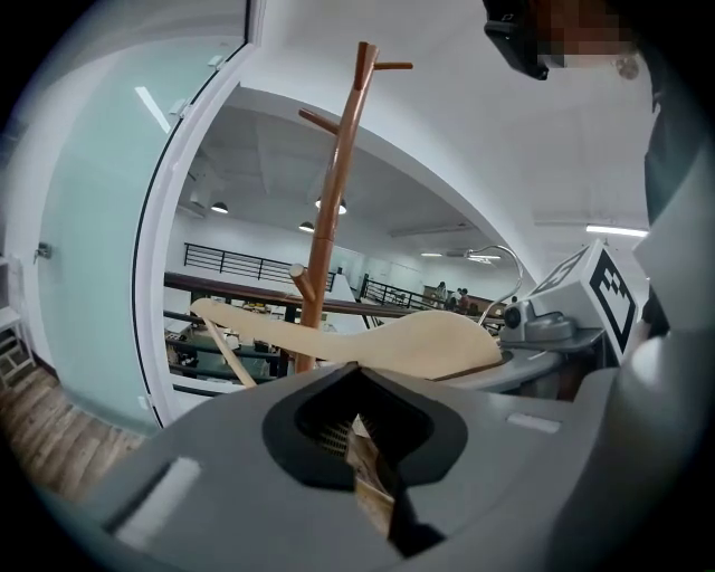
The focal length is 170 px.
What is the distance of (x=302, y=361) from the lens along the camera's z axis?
27.2 centimetres

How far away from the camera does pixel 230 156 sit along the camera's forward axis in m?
3.139

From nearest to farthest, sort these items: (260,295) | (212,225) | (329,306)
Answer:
(260,295), (329,306), (212,225)

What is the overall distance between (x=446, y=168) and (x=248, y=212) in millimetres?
6412

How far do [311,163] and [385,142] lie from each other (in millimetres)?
3454

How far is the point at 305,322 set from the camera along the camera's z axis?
0.857 ft

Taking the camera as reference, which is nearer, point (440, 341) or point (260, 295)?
point (440, 341)

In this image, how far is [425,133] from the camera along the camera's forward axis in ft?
3.827

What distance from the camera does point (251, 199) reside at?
517.3 centimetres

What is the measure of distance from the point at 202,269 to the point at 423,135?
753.3 centimetres

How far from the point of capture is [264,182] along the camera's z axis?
15.045 feet

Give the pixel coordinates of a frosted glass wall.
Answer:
(106, 257)

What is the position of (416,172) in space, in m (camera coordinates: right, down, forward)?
(0.510, -0.985, 1.281)

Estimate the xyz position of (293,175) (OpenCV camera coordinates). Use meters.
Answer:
(-1.850, -3.099, 4.153)

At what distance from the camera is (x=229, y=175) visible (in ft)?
12.606

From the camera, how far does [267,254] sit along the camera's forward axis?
597.1 centimetres

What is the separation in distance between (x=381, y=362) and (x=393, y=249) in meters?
7.333

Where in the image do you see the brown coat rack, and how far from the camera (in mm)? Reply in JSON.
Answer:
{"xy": [332, 189], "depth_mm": 235}

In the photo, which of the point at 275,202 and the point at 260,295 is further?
the point at 275,202
